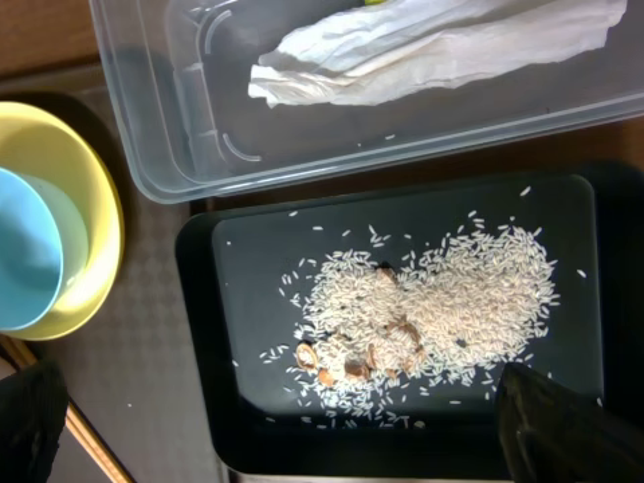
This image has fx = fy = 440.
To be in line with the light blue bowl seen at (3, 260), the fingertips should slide 22.9 centimeters left.
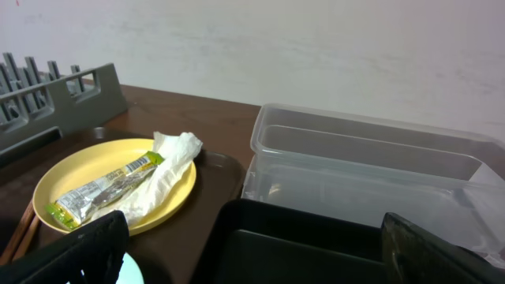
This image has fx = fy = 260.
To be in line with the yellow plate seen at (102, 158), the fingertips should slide 21.9 centimeters left.
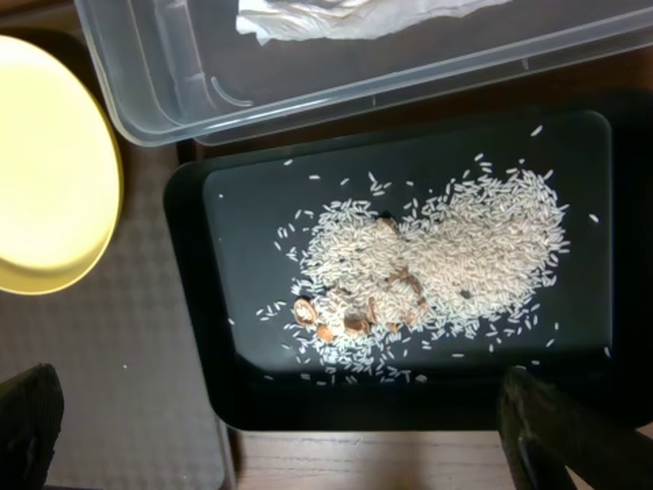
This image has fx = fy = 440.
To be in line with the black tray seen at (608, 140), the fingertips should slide 18.7 centimeters right.
